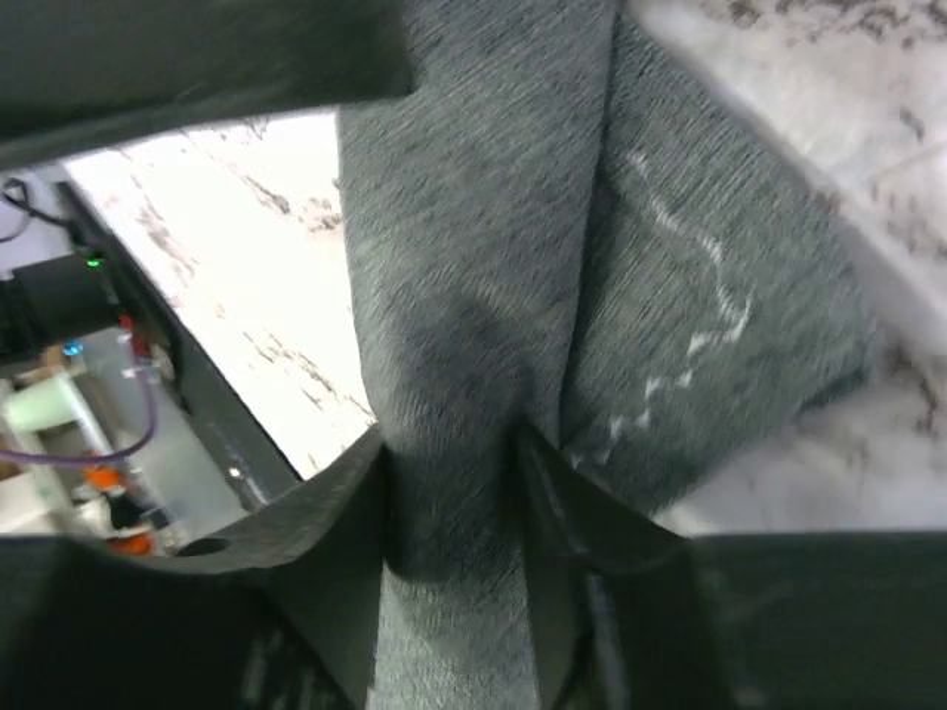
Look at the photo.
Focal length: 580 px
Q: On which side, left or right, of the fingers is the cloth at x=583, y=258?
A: Going by the photo, right.
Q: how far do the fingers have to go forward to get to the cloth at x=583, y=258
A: About 1.6 cm.
